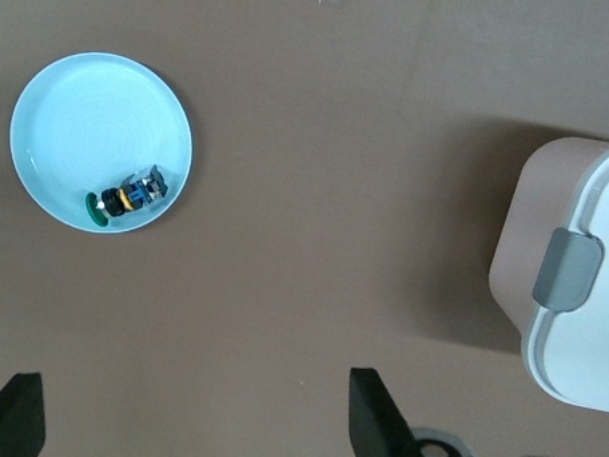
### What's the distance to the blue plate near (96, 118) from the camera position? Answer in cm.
~53.0 cm

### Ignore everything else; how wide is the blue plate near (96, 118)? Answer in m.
~0.184 m

